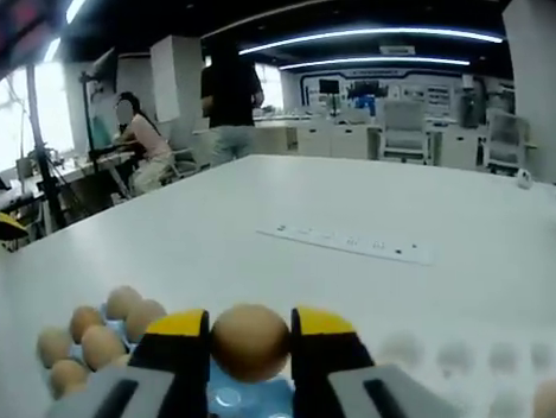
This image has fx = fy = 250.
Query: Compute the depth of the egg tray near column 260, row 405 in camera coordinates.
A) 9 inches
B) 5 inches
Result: B
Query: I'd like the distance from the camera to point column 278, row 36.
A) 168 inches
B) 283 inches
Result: A
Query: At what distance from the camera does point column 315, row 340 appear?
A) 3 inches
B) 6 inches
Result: A
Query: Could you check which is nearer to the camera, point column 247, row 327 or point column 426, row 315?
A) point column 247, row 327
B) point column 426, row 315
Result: A
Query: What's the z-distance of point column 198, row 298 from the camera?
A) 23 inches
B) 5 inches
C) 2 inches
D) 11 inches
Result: D
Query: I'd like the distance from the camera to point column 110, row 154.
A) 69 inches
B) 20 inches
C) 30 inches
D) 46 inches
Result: A
